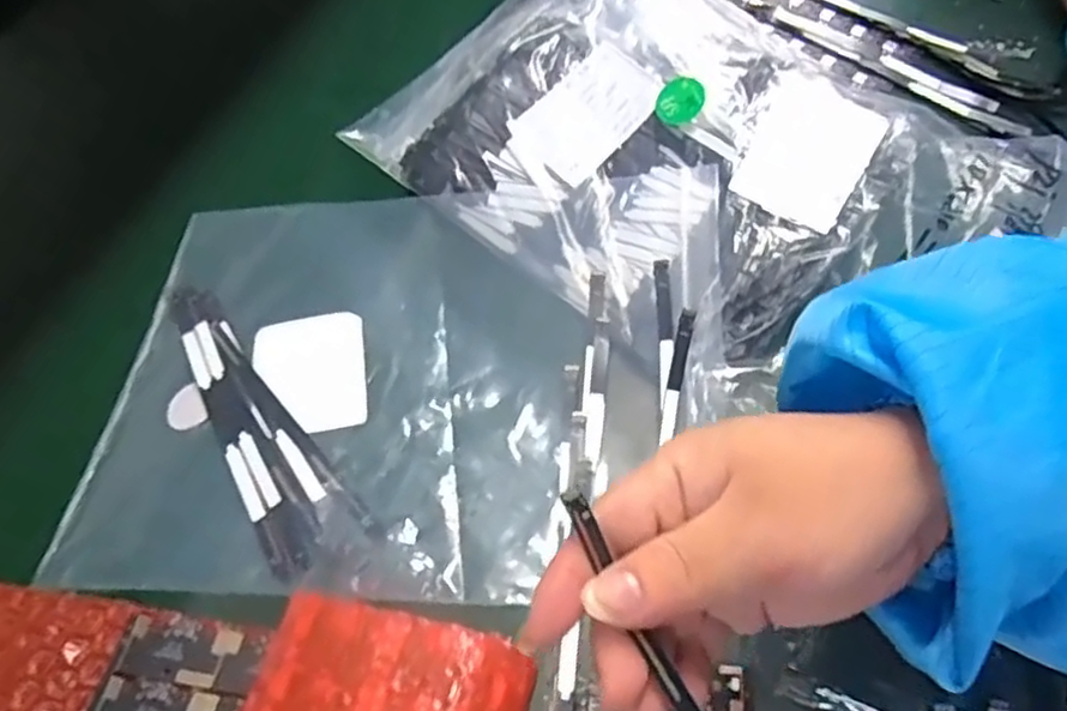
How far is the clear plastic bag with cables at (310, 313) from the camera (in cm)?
36.8
